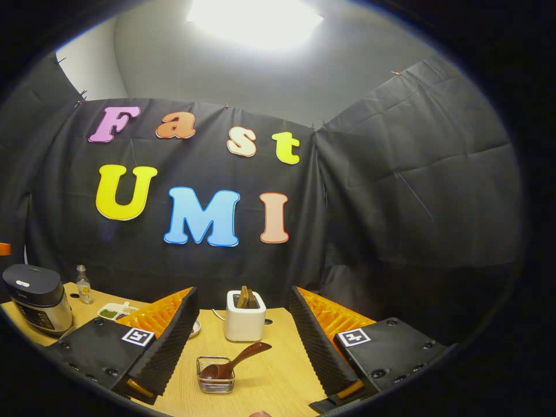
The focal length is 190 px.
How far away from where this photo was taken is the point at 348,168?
1017 mm

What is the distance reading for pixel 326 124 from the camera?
1.316 metres

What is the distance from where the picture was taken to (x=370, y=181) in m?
0.855

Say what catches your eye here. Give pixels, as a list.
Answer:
- shiny wire metal holder (215, 384)

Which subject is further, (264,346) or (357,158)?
(357,158)

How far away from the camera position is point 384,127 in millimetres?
762

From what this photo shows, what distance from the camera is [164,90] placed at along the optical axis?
5.766 feet

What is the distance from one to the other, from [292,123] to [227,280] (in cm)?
131.0

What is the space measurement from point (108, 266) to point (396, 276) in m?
1.322

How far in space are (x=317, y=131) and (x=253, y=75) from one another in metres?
1.419

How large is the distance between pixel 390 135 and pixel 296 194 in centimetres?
66.9

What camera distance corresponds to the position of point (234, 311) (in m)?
0.463

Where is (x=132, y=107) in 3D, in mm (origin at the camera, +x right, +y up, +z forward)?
(-857, 741, 722)

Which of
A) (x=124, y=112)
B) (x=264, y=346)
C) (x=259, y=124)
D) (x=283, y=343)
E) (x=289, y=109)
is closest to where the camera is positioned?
(x=264, y=346)

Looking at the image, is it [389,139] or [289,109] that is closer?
[389,139]

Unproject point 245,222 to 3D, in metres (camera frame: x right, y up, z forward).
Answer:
(-0.162, -0.082, 0.933)

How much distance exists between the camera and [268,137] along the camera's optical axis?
1.156 m

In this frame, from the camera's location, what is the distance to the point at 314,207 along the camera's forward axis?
3.595 ft
